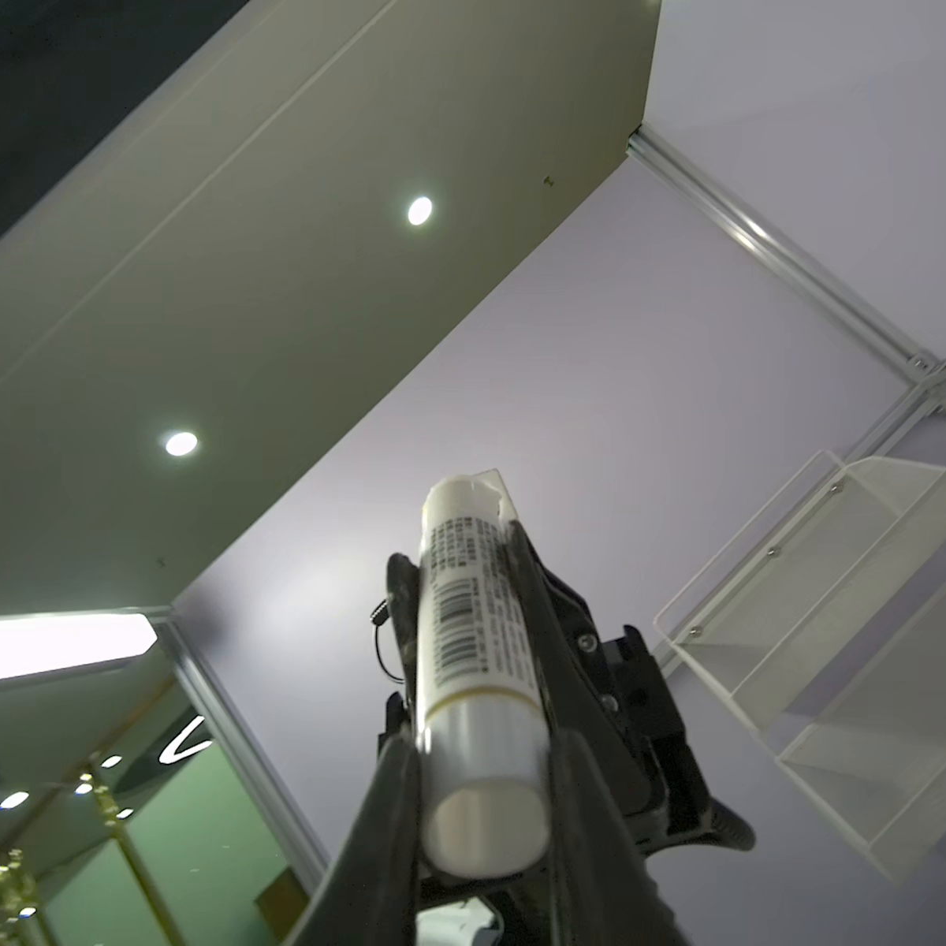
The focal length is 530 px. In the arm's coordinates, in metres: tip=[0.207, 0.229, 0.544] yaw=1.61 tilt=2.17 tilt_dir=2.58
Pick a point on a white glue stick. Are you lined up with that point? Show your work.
White glue stick: pixel (482, 724)
Where the gripper would land if it went straight down: (483, 764)
Offset right in the picture ≈ 0.004 m
Offset up in the picture ≈ -0.013 m (measured parallel to the ground, though from here the point appears above the landing spot)
Picture right, in the arm's axes = (cos(yaw), sin(yaw)) = (cos(1.61), sin(1.61)) = (-0.039, 0.999)
Picture up, in the arm's axes = (-sin(yaw), cos(yaw)) = (-0.999, -0.039)
Move = offset right * picture right + offset up * picture up = 0.004 * (-0.039, 0.999) + (-0.013) * (-0.999, -0.039) = (0.013, 0.005) m
Goal = tip + move = (0.207, 0.229) + (0.013, 0.005) = (0.220, 0.234) m
Distance to move = sqrt(0.013^2 + 0.005^2) = 0.014 m
Lined up (within 0.02 m)? 0.014 < 0.02, so yes
